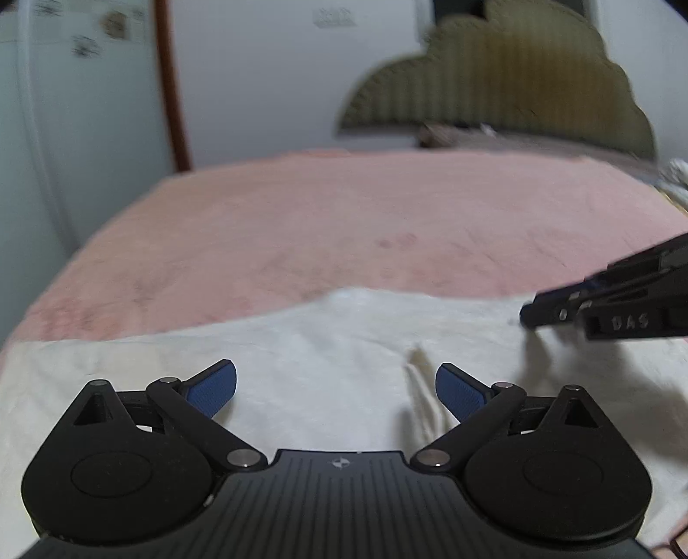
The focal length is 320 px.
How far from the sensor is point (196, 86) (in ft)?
3.870

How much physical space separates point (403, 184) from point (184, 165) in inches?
50.55

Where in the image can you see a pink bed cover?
(344,214)

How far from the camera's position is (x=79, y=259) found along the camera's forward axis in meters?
0.334

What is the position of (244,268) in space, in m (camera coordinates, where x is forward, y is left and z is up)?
(0.303, 0.096, 0.011)

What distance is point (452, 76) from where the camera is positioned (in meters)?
1.161

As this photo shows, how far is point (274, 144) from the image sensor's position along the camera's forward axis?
1.363 metres

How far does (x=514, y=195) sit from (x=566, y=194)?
0.415ft

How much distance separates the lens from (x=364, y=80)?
119.7cm

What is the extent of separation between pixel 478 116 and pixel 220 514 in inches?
62.25

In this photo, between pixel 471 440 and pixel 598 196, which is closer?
pixel 471 440

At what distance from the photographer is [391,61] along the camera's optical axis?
45.74 inches

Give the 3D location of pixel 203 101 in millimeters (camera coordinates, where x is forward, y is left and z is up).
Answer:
(1223, 642, 822)

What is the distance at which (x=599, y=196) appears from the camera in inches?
17.46

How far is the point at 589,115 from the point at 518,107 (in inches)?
18.80

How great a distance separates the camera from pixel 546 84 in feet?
3.674

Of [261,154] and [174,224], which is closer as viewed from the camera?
[174,224]

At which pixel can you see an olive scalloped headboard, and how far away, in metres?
(494, 79), 1.149 metres

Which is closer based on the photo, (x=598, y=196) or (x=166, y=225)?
(x=166, y=225)
